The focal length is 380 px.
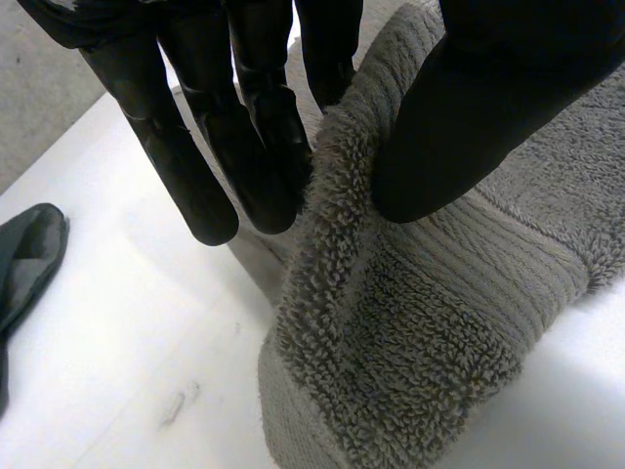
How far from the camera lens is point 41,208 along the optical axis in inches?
13.51

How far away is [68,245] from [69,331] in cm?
11.1

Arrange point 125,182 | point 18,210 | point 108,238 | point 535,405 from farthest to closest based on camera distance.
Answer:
point 18,210 > point 125,182 > point 108,238 > point 535,405

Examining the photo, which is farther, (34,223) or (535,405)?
(34,223)

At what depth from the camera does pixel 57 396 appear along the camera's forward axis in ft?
0.742

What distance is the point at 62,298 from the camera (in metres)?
0.289

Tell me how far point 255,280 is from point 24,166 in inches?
22.44

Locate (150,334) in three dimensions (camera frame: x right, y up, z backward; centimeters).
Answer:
(-9.2, -5.5, -21.5)

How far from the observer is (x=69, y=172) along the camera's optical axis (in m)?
0.464

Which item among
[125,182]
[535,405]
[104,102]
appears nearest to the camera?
[535,405]

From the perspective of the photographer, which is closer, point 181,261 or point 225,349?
point 225,349

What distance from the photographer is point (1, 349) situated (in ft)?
0.922

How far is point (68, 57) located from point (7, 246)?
1.277 feet

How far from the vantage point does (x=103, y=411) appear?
0.656 feet

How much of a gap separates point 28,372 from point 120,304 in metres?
0.081

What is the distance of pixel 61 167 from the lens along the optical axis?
0.494m

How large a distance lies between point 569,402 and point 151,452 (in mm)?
166

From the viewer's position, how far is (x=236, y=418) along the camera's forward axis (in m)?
0.159

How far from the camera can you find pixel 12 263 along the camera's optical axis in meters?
0.303

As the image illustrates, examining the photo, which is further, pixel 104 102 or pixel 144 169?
pixel 104 102

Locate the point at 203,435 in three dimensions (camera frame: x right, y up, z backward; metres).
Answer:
(-0.047, -0.084, -0.163)

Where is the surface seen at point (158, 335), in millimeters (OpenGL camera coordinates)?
(-86, -54, -211)

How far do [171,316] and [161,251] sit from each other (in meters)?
0.060
